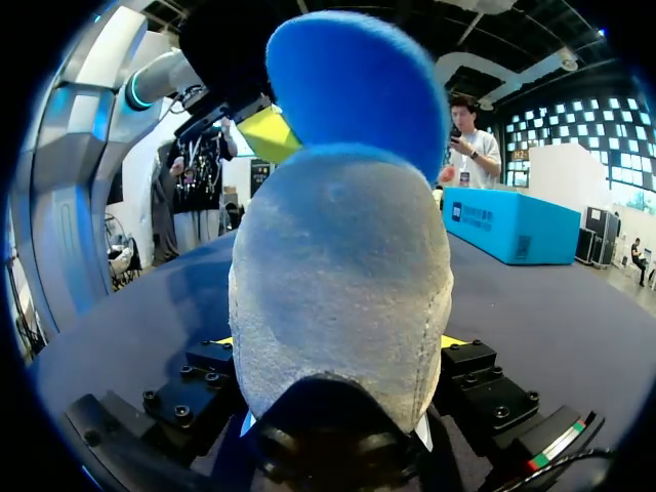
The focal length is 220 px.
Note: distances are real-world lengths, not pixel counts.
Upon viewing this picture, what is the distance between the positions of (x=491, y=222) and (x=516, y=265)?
112mm

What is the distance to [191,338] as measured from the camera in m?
0.139

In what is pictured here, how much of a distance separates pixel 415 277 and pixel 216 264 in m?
0.339

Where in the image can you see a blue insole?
(349, 92)

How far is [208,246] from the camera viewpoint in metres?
0.408

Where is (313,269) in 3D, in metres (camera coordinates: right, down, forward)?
(-0.007, 0.004, 0.050)

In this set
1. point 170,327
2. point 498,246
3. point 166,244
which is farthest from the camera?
point 166,244

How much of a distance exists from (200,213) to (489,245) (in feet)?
4.991

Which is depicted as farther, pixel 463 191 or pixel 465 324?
pixel 463 191

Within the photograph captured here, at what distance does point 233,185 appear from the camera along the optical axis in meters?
3.438

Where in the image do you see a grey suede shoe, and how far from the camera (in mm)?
[338,297], 49 mm

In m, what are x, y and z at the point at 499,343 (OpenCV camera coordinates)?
(0.139, 0.081, 0.141)

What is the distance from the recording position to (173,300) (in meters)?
0.189

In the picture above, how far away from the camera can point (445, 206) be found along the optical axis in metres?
0.634

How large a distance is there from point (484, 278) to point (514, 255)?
13.0cm

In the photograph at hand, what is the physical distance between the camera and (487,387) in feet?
0.166

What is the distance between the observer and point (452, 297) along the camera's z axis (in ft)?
0.754

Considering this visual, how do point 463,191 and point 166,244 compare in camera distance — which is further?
point 166,244

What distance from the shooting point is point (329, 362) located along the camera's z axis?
0.156 feet
